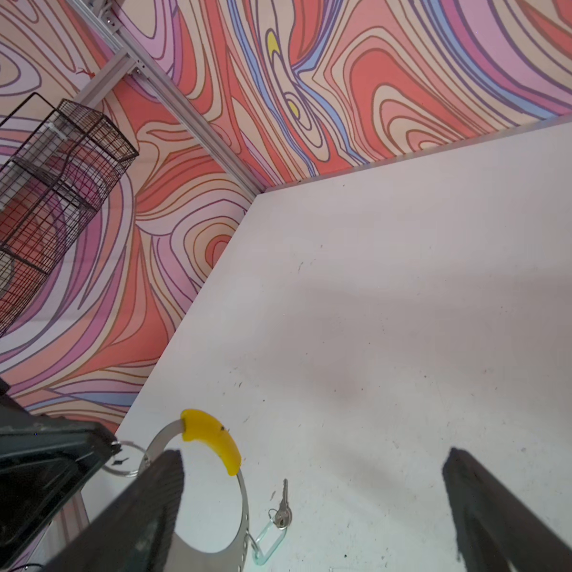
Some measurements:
Along the tool's pointing axis, how far past the tip is the silver key? Answer in mm. Just the number.

132

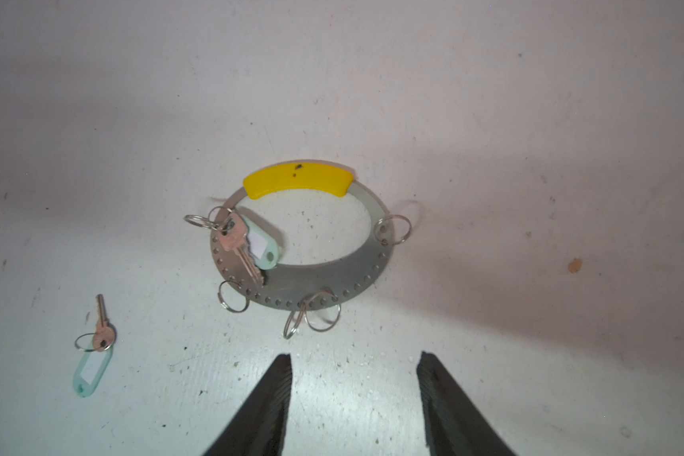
Along the tool's pointing axis, how far past the tip is the key near x=235, y=243? Answer in mm. Just the number.

105

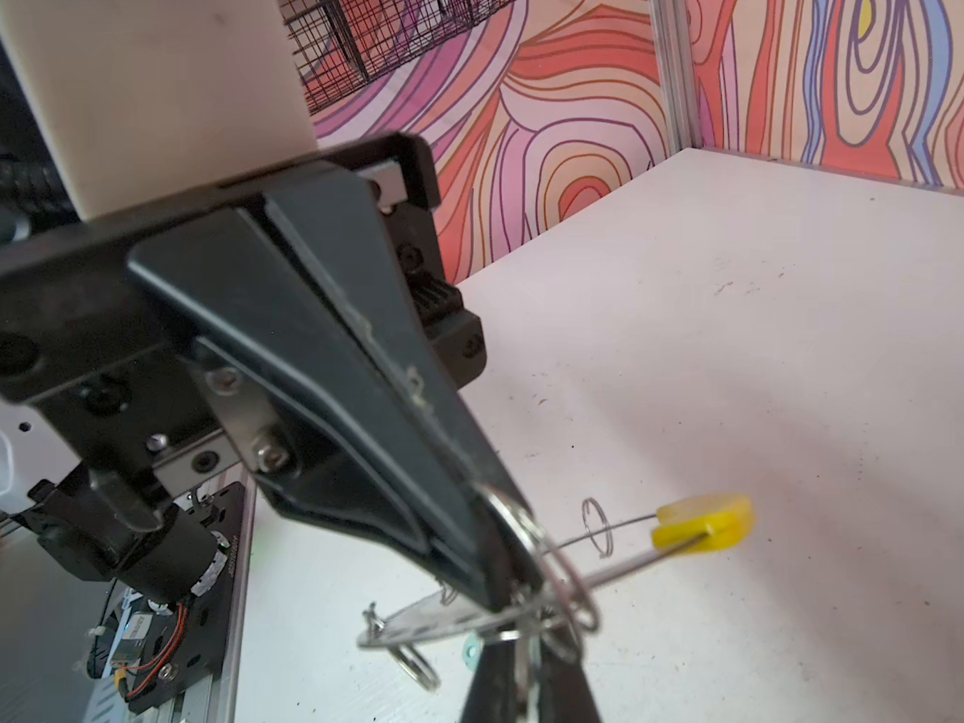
Along the tool's pointing axis, how far past the tip is the glossy yellow plastic sleeve? Answer in mm. Just the number.

8

